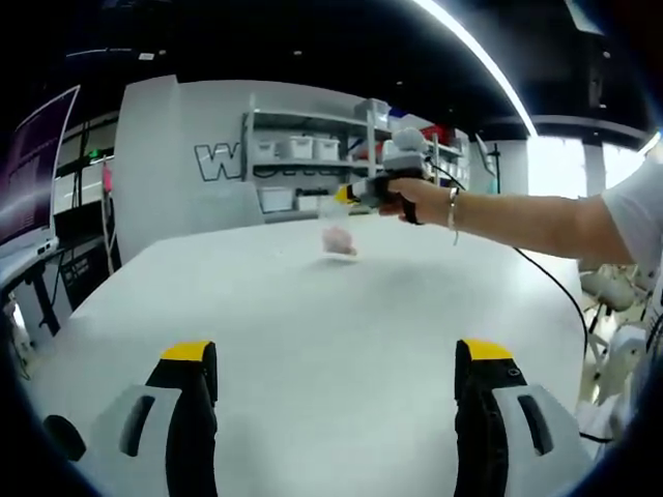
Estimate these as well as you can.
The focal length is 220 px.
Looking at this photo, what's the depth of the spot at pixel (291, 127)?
273.5 cm

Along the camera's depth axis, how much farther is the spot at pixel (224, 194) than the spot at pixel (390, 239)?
61.0 cm

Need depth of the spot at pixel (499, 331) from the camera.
18.7 cm

